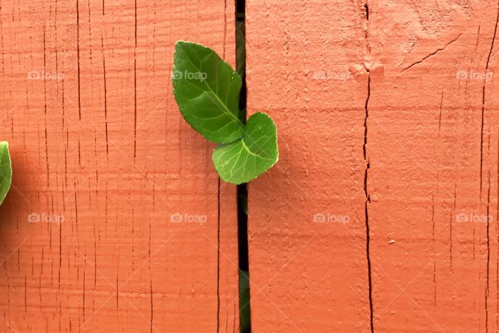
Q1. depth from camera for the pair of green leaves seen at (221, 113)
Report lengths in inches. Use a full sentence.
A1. Relative to the camera, the pair of green leaves seen at (221, 113) sits at a depth of 14.2 in.

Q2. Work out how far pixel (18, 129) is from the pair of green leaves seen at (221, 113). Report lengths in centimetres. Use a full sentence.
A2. The direct distance between pixel (18, 129) and the pair of green leaves seen at (221, 113) works out to 11.9 cm.

